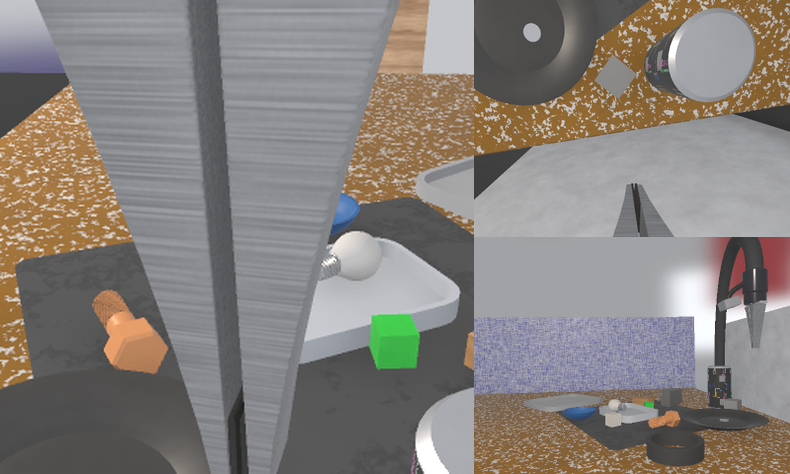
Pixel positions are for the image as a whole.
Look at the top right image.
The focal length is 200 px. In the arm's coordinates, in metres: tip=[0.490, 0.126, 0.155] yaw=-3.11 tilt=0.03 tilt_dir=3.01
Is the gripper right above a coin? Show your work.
Coin: at (532, 32)
Spot straight below the gripper: (620, 126)
Gap right in the picture ≈ -0.106 m
Gap up in the picture ≈ 0.115 m
Picture right, in the arm's axes = (cos(yaw), sin(yaw)) = (cos(-3.11), sin(-3.11)) = (-1.000, -0.032)
Picture up, in the arm's axes = (-sin(yaw), cos(yaw)) = (0.032, -1.000)
Move = gap right × picture right + gap up × picture up = -0.106 × (-1.000, -0.032) + 0.115 × (0.032, -1.000) = (0.110, -0.112) m
New position = tip + move = (0.490, 0.126) + (0.110, -0.112) = (0.600, 0.014) m
Distance to move = √(0.110² + (-0.112)²) = 0.157 m
Lined up (within 0.02 m)? 0.157 ≥ 0.02, so no
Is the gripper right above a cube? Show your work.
Cube: at (615, 77)
Spot straight below the gripper: (620, 126)
Gap right in the picture ≈ -0.007 m
Gap up in the picture ≈ 0.065 m
Picture right, in the arm's axes = (cos(yaw), sin(yaw)) = (cos(-3.11), sin(-3.11)) = (-1.000, -0.032)
Picture up, in the arm's axes = (-sin(yaw), cos(yaw)) = (0.032, -1.000)
Move = gap right × picture right + gap up × picture up = -0.007 × (-1.000, -0.032) + 0.065 × (0.032, -1.000) = (0.009, -0.065) m
New position = tip + move = (0.490, 0.126) + (0.009, -0.065) = (0.499, 0.061) m
Distance to move = √(0.009² + (-0.065)²) = 0.066 m
Lined up (within 0.02 m)? 0.066 ≥ 0.02, so no
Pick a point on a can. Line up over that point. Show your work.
Can: at (703, 56)
Spot straight below the gripper: (620, 126)
Gap right in the picture ≈ 0.054 m
Gap up in the picture ≈ 0.081 m
Picture right, in the arm's axes = (cos(yaw), sin(yaw)) = (cos(-3.11), sin(-3.11)) = (-1.000, -0.032)
Picture up, in the arm's axes = (-sin(yaw), cos(yaw)) = (0.032, -1.000)
Move = gap right × picture right + gap up × picture up = 0.054 × (-1.000, -0.032) + 0.081 × (0.032, -1.000) = (-0.051, -0.083) m
New position = tip + move = (0.490, 0.126) + (-0.051, -0.083) = (0.439, 0.043) m
Distance to move = √((-0.051)² + (-0.083)²) = 0.097 m
Already lined up (within 0.02 m)? 0.097 ≥ 0.02, so no
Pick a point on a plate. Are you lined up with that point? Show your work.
Plate: at (502, 45)
Spot straight below the gripper: (620, 126)
Gap right in the picture ≈ -0.144 m
Gap up in the picture ≈ 0.101 m
Picture right, in the arm's axes = (cos(yaw), sin(yaw)) = (cos(-3.11), sin(-3.11)) = (-1.000, -0.032)
Picture up, in the arm's axes = (-sin(yaw), cos(yaw)) = (0.032, -1.000)
Move = gap right × picture right + gap up × picture up = -0.144 × (-1.000, -0.032) + 0.101 × (0.032, -1.000) = (0.147, -0.096) m
New position = tip + move = (0.490, 0.126) + (0.147, -0.096) = (0.637, 0.030) m
Distance to move = √(0.147² + (-0.096)²) = 0.176 m
Lined up (within 0.02 m)? 0.176 ≥ 0.02, so no
